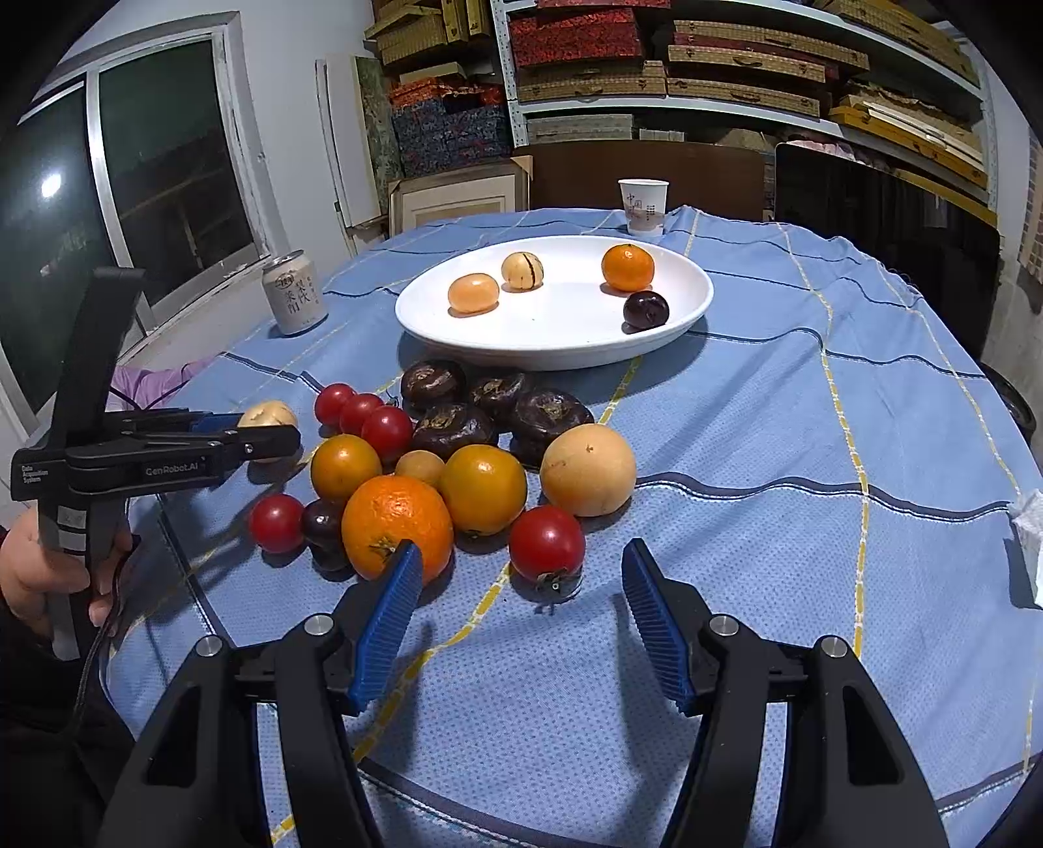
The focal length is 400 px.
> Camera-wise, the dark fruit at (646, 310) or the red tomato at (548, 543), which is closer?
red tomato
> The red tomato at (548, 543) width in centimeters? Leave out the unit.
2.7
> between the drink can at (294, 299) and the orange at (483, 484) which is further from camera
drink can
